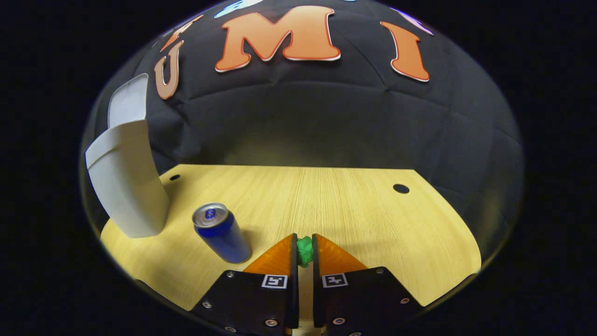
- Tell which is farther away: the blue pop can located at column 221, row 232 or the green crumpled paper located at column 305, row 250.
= blue pop can
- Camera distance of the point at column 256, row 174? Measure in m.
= 0.452
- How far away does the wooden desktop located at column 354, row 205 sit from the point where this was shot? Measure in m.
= 0.312
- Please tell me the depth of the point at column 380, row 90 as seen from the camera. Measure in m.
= 0.292
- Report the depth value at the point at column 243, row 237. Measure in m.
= 0.181
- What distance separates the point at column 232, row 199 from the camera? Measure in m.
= 0.339
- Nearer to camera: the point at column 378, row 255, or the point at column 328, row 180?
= point at column 378, row 255
